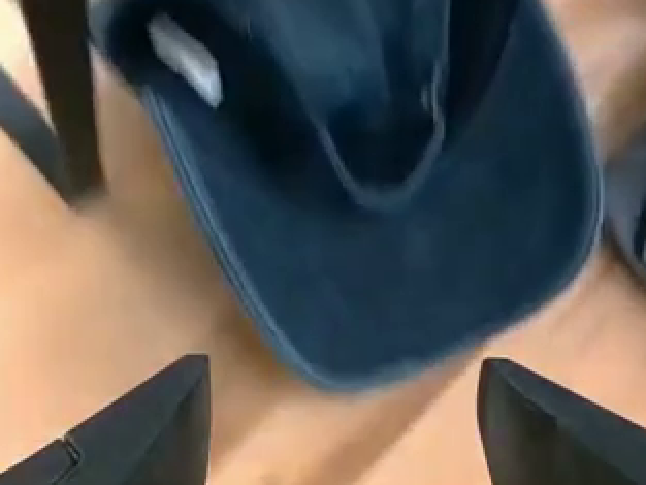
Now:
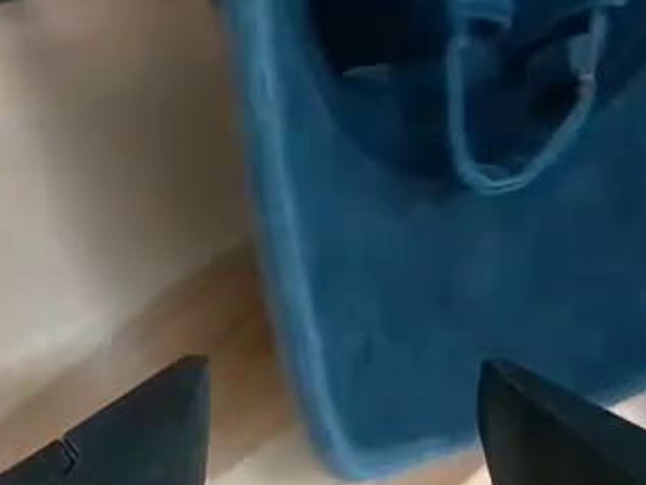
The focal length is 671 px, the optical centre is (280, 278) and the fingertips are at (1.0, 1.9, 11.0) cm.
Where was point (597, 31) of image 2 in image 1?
[436, 78]
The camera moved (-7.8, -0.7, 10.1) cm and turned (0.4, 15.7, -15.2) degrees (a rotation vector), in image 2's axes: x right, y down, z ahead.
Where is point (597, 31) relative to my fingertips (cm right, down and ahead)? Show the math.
In image 1: (436, 78)
Lens distortion: small
With the camera's turn undone = (436, 78) rotated by (-0.4, -15.7, 15.2) degrees = (296, 112)
Disparity in x = 296 - 597 = -301 px
Pixels from centre = 296 - 280 = 16 px
Depth = (focal length * move right - pixels from centre * move ahead) / disparity = (671 * (-7.8) - 16 * 10.1) / (-301) = (-5233.8 - 161.6) / (-301) = -5395.4 / (-301) = 17.9 cm
Right of the camera = (x - centre x) * depth / focal length = (597 - 280) * 17.9 / 671 = 8.5 cm
Down from the camera = (y - centre y) * depth / focal length = (31 - 278) * 17.9 / 671 = -6.6 cm
From the fingertips = (right, down, depth) - fingertips = (8.5, -6.6, 17.9) - (1.0, 1.9, 11.0) = (7.5, -8.5, 6.9) cm
Between the fingers? no
